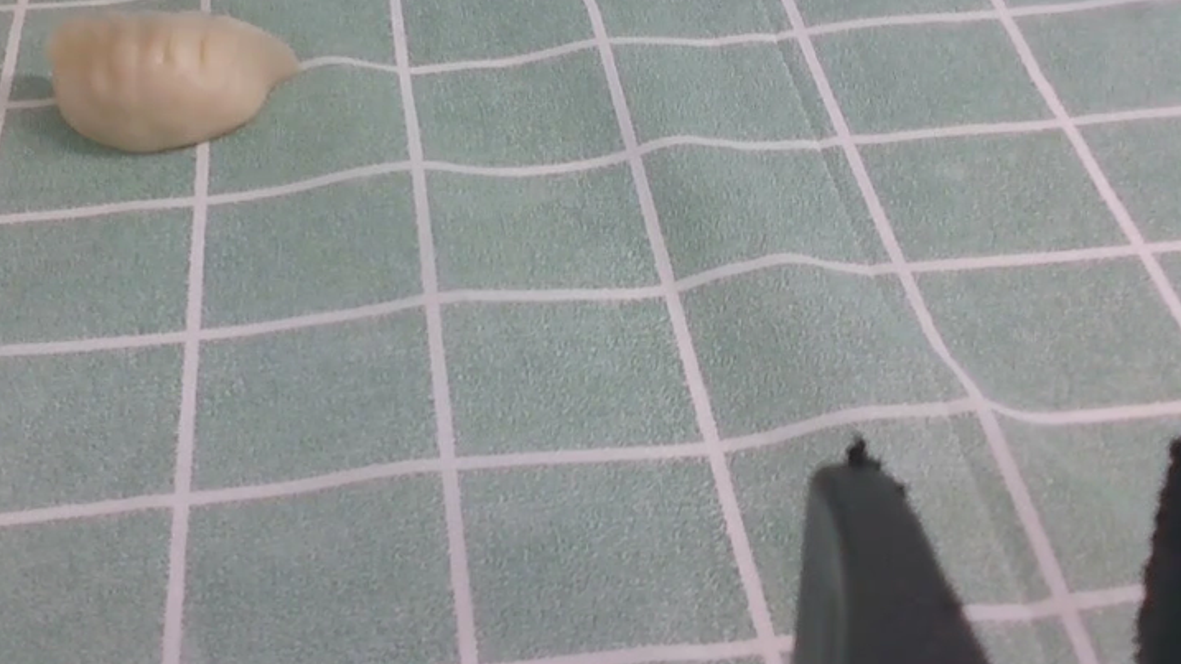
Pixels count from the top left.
how wide would u say the pale dumpling at x=167, y=74 is
Report lengths in meters. 0.030
Estimate the distance from the camera to the pale dumpling at x=167, y=74. Report lengths in meters. 0.328
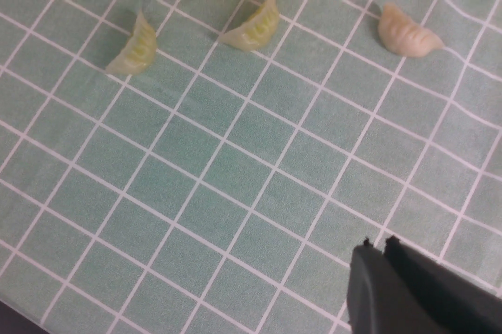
Estimate the distance from the camera to the pale dumpling at x=410, y=41. Report lengths in meters. 0.340
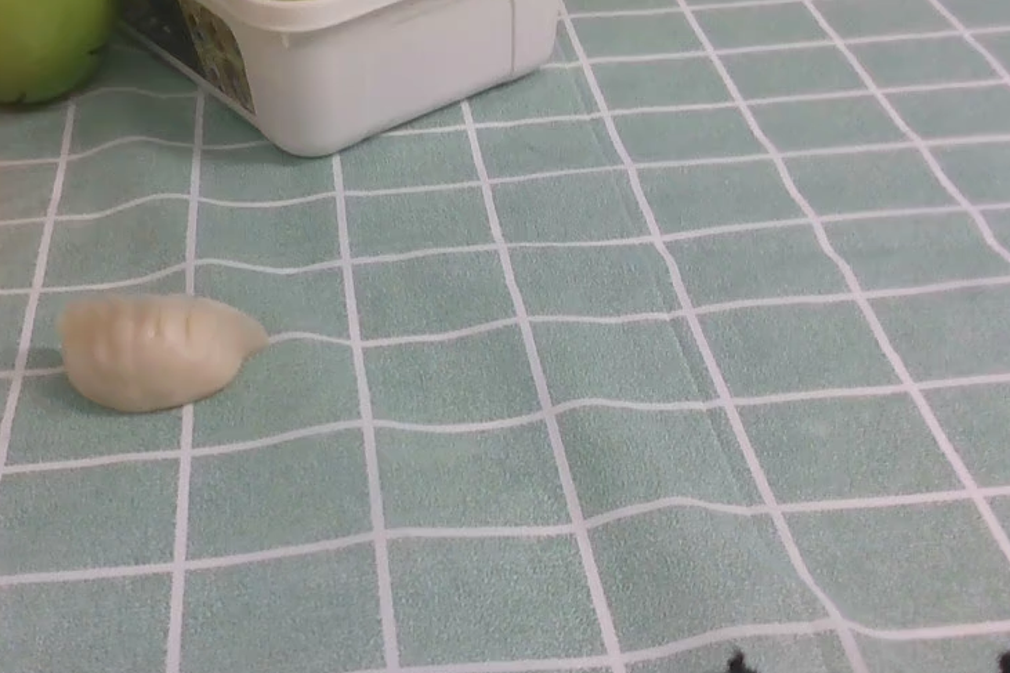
Estimate the distance from the camera to the pale dumpling at x=158, y=347. Report lengths in meters. 0.328
